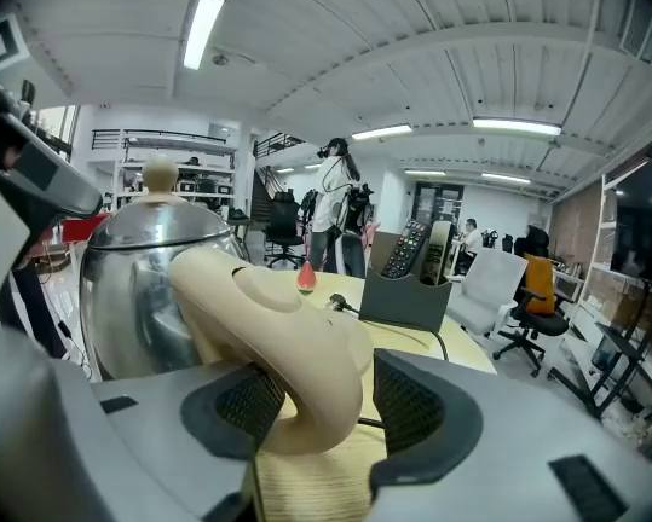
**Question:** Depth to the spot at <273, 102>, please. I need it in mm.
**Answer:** Maybe 2752 mm.

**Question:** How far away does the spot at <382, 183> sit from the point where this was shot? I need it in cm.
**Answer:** The spot at <382, 183> sits about 466.1 cm away.

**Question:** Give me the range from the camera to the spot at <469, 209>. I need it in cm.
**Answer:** Roughly 430.4 cm.

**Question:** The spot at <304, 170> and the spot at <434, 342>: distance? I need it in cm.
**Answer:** ~624.8 cm

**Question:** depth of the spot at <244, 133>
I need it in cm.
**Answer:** That's 299.9 cm.

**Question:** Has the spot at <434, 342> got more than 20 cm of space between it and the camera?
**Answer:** yes

